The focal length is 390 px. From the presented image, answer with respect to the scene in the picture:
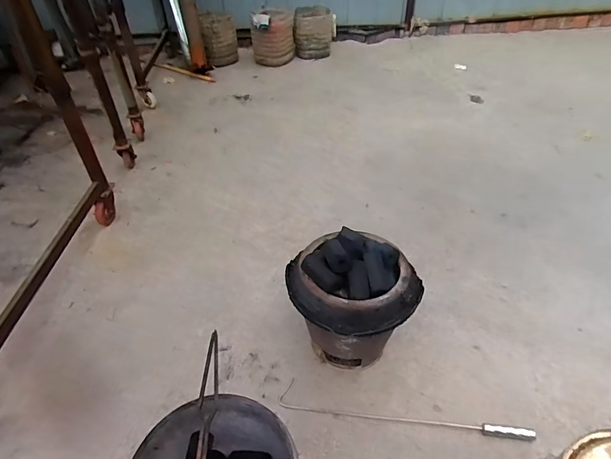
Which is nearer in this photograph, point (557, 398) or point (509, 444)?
point (509, 444)

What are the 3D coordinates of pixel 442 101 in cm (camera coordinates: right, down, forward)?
(82.4, -76.8, 232.2)

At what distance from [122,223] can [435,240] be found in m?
1.180

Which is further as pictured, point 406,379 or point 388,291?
point 406,379

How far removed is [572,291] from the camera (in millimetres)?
1215

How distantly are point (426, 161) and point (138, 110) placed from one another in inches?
61.56

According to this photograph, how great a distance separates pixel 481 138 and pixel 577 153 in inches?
17.49

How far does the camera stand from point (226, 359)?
3.262 ft

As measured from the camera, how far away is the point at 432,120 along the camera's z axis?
215.8 centimetres

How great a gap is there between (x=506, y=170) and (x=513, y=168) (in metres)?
0.034

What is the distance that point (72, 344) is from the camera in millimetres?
1021

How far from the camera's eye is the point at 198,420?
2.195ft

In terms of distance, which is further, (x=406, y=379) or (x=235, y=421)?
(x=406, y=379)

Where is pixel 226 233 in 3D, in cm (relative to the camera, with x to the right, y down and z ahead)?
(-28.9, 1.3, 141.5)

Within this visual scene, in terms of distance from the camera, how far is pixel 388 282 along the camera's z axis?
2.683 feet

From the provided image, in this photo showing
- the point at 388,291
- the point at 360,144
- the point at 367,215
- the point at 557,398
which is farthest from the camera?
the point at 360,144

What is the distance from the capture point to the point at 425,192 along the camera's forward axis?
5.422ft

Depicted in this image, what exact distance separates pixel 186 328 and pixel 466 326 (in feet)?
2.553

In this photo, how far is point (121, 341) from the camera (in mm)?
1006

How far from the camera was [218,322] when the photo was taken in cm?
108.1

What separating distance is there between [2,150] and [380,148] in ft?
6.279

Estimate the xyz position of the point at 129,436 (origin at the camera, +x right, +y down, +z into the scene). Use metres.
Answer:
(-0.379, 0.446, 0.831)

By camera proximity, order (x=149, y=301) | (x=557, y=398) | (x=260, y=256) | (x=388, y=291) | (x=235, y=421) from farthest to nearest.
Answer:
(x=260, y=256) → (x=149, y=301) → (x=557, y=398) → (x=388, y=291) → (x=235, y=421)
